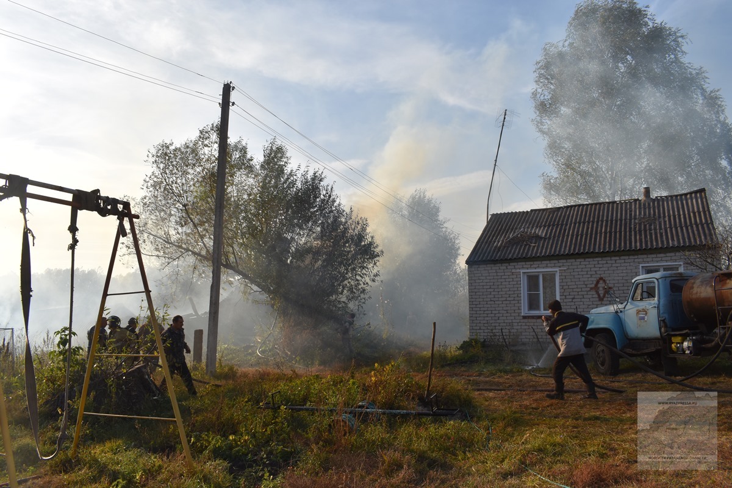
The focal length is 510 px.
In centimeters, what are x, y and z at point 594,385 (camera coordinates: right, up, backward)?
(387, -240, -868)

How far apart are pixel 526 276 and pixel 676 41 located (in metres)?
22.1

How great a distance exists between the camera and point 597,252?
1520 cm

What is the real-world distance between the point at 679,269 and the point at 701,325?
482 cm

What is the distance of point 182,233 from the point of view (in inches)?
738

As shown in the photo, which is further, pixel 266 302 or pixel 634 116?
pixel 634 116

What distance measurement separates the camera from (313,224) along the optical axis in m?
19.1

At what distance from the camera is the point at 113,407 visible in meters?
8.09

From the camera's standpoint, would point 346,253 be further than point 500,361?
Yes

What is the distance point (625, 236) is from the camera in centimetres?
1544

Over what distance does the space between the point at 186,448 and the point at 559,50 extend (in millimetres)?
32915

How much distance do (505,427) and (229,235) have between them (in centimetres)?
1394

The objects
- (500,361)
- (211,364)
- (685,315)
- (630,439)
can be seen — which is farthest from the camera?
(500,361)

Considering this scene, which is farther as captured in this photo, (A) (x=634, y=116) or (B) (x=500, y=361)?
(A) (x=634, y=116)

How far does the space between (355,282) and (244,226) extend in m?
4.72

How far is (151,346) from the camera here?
8875 mm

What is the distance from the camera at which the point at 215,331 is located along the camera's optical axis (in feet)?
42.2

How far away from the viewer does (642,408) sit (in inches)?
303

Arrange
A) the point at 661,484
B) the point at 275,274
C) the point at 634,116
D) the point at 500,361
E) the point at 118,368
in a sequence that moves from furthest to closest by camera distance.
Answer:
the point at 634,116 > the point at 275,274 > the point at 500,361 > the point at 118,368 > the point at 661,484

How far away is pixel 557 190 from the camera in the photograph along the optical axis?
32438 millimetres

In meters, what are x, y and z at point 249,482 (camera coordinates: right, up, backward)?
(-1.18, -2.41, -5.17)

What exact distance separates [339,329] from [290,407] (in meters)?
11.2

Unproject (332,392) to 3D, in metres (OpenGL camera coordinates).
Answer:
(-0.51, -2.27, -7.83)
